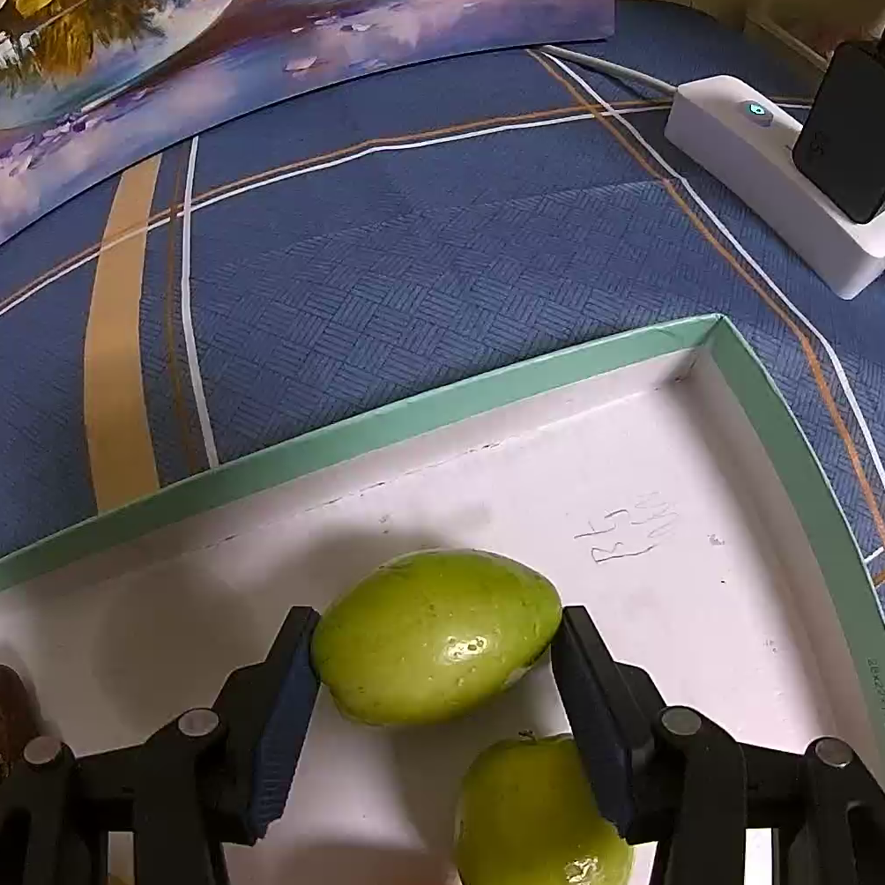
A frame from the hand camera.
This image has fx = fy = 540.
Could you tell me how long the green mango is in the real world? Tell me briefly.
Best guess, 4.8 centimeters.
Tell me the width of the green mango in the real world. Tell me briefly.
Best guess: 3.3 centimeters.
Of the power strip and the green apple, which has the smaller depth? Tell me briefly.
The green apple, by the look of it.
Looking at this photo, what's the depth of the green mango? Tell me briefly.
Depth: 9.6 centimeters.
